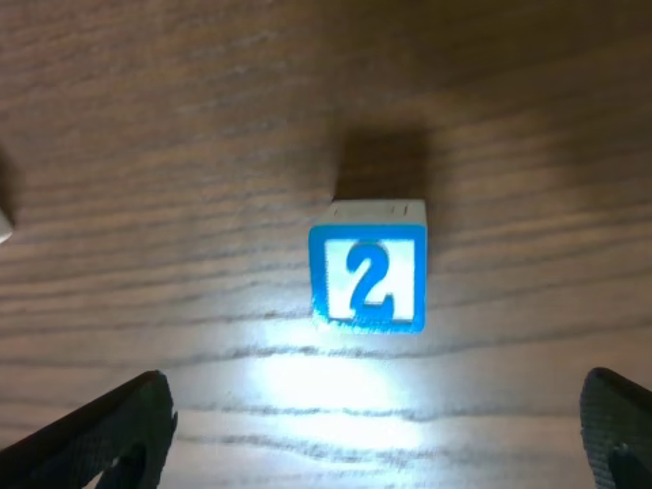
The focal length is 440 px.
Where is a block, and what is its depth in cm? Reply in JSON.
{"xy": [368, 235], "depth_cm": 11.1}
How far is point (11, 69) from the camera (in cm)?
14.1
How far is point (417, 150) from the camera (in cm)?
13.4
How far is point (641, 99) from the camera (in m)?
0.12
